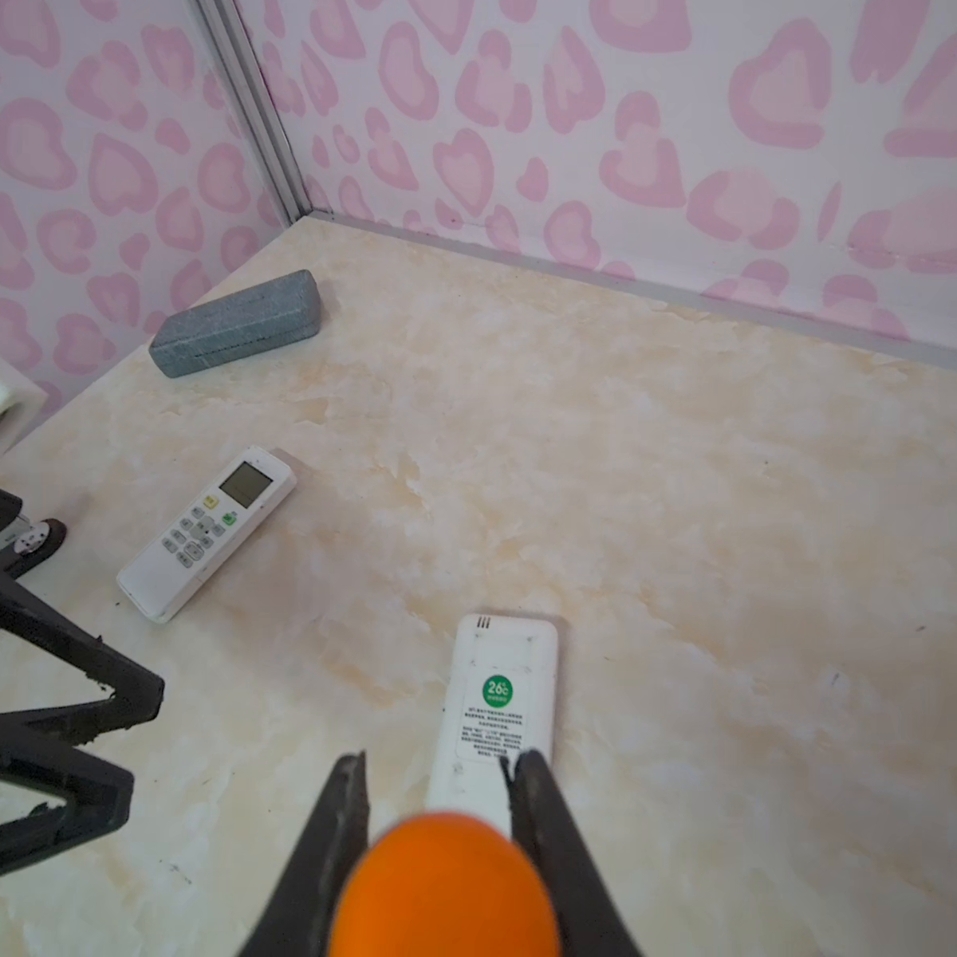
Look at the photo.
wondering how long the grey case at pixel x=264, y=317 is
Roughly 167 millimeters.
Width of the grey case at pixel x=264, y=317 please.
Roughly 63 millimeters.
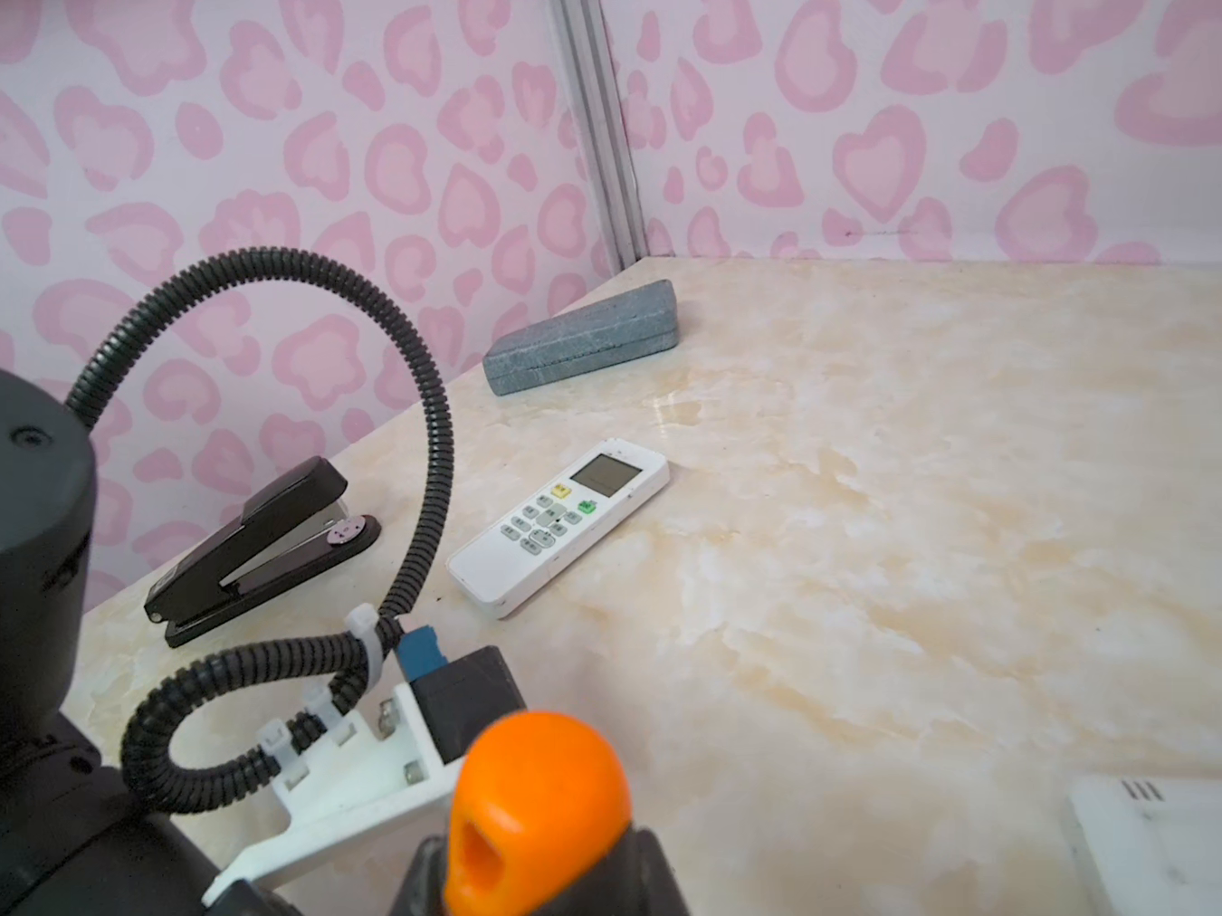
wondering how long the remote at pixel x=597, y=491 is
Roughly 131 millimeters.
